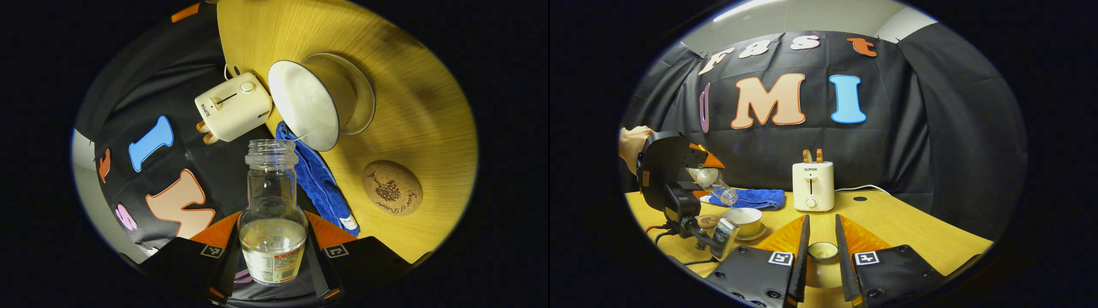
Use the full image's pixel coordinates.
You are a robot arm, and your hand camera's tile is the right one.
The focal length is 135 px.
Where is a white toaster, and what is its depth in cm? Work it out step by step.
Location: (812, 186)
Endpoints: (792, 187), (834, 186)
Apparent size = sqrt((834 - 792)**2 + (187 - 186)**2) = 42 px
Real size ~ 12.5 cm
Depth = focal length * real size / apparent size = 135 * 12.5 / 42 = 40.2 cm
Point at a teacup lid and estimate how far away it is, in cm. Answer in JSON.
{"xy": [823, 251], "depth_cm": 9.0}
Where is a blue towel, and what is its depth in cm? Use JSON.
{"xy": [755, 199], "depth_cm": 41.2}
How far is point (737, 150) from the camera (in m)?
0.578
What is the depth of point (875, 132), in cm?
58.9
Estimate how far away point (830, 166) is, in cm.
39.2
